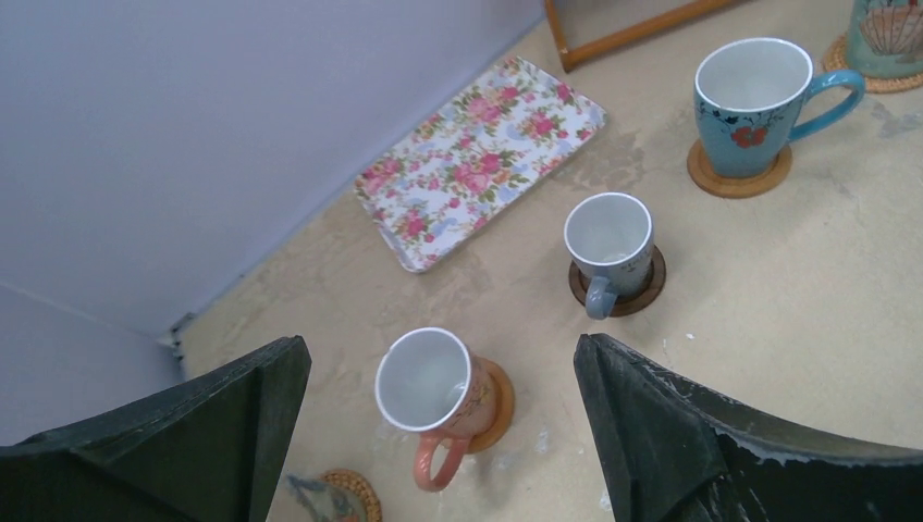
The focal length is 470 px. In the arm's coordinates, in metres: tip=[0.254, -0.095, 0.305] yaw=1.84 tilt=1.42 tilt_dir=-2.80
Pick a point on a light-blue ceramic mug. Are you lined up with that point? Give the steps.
Light-blue ceramic mug: pixel (758, 84)
Where the gripper would land if lowered vertically: (601, 478)
Gap right in the image ≈ 0.193 m
Gap up in the image ≈ 0.294 m
Image right, in the arm's axes = (cos(yaw), sin(yaw)) = (cos(1.84), sin(1.84)) = (-0.266, 0.964)
Image up, in the arm's axes = (-sin(yaw), cos(yaw)) = (-0.964, -0.266)
Move = gap right × image right + gap up × image up = 0.193 × (-0.266, 0.964) + 0.294 × (-0.964, -0.266) = (-0.335, 0.108) m
New position = tip + move = (0.254, -0.095) + (-0.335, 0.108) = (-0.081, 0.013) m
Distance to move = √((-0.335)² + 0.108²) = 0.352 m
Lined up (within 0.02 m)? 0.352 ≥ 0.02, so no
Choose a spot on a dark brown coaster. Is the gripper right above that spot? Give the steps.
Dark brown coaster: pixel (632, 303)
Where the gripper would land if lowered vertically: (601, 478)
Gap right in the image ≈ 0.051 m
Gap up in the image ≈ 0.143 m
Image right, in the arm's axes = (cos(yaw), sin(yaw)) = (cos(1.84), sin(1.84)) = (-0.266, 0.964)
Image up, in the arm's axes = (-sin(yaw), cos(yaw)) = (-0.964, -0.266)
Move = gap right × image right + gap up × image up = 0.051 × (-0.266, 0.964) + 0.143 × (-0.964, -0.266) = (-0.151, 0.011) m
New position = tip + move = (0.254, -0.095) + (-0.151, 0.011) = (0.103, -0.084) m
Distance to move = √((-0.151)² + 0.011²) = 0.151 m
Lined up (within 0.02 m)? 0.151 ≥ 0.02, so no
